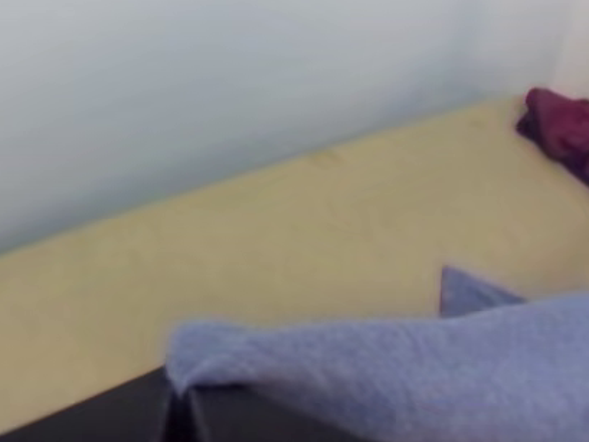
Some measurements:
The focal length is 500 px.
the point at (x=549, y=267) z distance from camera ... 0.59 metres
the point at (x=5, y=66) distance from lens ... 0.39 metres
closer one (the point at (x=290, y=104), the point at (x=88, y=6)) ... the point at (x=88, y=6)
distance from camera to the point at (x=38, y=72) ... 0.41 metres
